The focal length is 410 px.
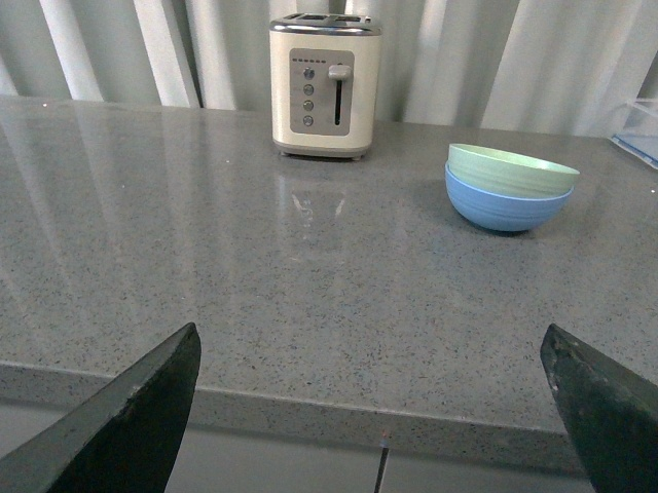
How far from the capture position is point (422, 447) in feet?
0.850

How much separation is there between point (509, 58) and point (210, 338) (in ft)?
2.377

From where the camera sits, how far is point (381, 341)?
0.987ft

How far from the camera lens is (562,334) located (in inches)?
3.70

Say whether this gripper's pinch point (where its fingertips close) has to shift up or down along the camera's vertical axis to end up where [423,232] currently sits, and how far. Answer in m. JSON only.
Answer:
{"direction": "up", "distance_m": 0.043}

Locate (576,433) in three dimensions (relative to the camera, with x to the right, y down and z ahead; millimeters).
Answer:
(53, 39, 88)

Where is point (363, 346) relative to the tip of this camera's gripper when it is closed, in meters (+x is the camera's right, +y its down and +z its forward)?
(0.016, 0.046, 0.194)

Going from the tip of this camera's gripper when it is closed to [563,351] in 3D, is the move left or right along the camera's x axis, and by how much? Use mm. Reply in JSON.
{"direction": "right", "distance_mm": 44}

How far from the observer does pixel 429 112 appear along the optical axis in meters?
0.810

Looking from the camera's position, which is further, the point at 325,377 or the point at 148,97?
the point at 148,97

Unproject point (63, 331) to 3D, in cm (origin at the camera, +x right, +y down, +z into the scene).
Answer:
(-19.6, 5.8, 30.0)

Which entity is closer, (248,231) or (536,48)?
(248,231)

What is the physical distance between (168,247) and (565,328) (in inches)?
14.15

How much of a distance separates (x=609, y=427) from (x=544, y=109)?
852mm

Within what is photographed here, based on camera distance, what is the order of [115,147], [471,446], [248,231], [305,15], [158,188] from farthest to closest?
1. [115,147]
2. [305,15]
3. [158,188]
4. [248,231]
5. [471,446]

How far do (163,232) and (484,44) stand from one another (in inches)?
26.11

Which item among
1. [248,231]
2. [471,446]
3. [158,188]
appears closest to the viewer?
[471,446]

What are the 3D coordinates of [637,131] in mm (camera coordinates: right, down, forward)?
(558, -218, 734)

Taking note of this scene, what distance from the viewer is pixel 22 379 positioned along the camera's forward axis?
277mm

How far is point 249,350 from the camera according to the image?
0.289 m

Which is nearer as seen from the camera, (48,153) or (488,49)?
(48,153)

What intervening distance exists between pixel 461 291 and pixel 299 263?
0.481ft

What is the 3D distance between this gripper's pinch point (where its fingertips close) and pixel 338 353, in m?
0.194

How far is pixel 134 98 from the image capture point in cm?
87.5

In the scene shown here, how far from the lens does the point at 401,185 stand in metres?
0.549

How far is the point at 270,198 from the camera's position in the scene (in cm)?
50.4

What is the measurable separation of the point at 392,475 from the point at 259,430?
0.309 ft
